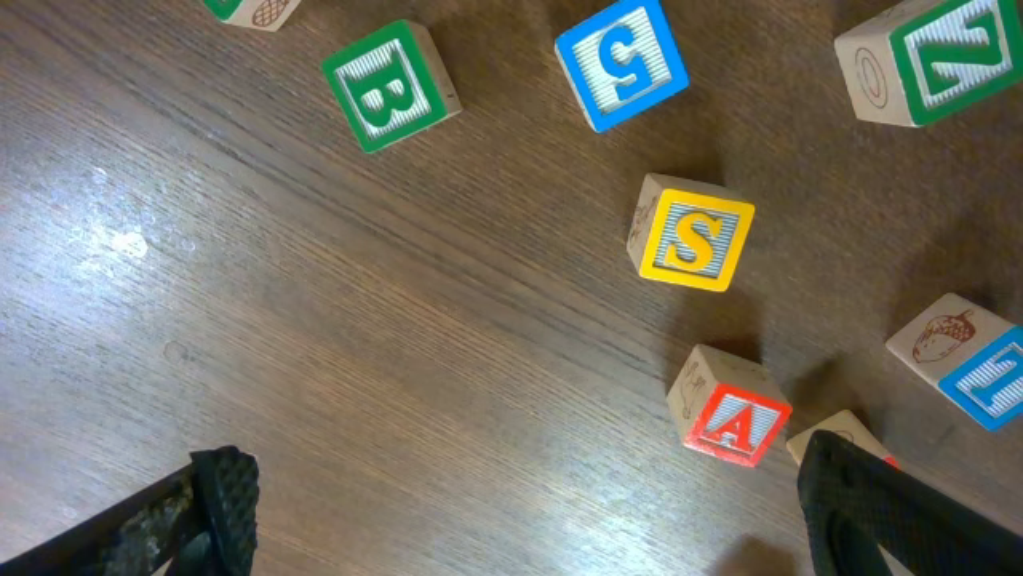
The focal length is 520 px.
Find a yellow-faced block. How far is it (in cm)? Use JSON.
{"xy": [691, 221], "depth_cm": 16.3}
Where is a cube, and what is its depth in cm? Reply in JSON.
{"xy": [929, 56], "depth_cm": 14.2}
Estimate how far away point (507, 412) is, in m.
0.23
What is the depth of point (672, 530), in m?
0.25
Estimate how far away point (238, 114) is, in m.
0.19
